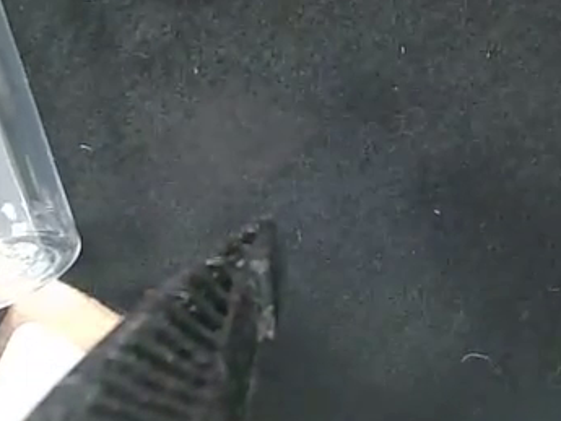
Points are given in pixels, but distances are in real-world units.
direct distance the point at (456, 176)–the point at (542, 99): 0.032 meters
direct distance the point at (498, 210)–the point at (443, 160): 0.024 meters
direct distance the point at (361, 70)–the point at (191, 142): 0.049 meters
the point at (498, 210) range from camera: 0.212 meters
camera-to-point at (361, 70) distance: 0.193 meters
distance from camera to the point at (542, 99): 0.200 meters
measured depth of the point at (191, 142): 0.198 meters
